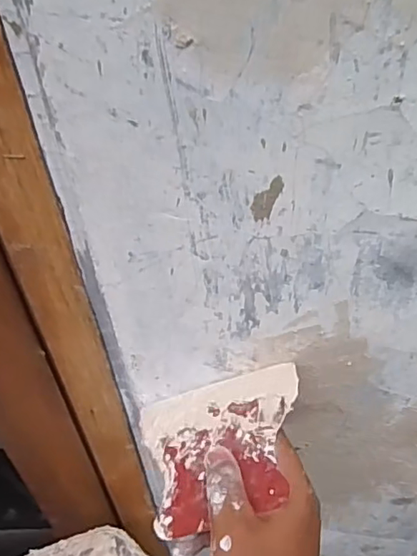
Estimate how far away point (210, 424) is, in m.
0.369
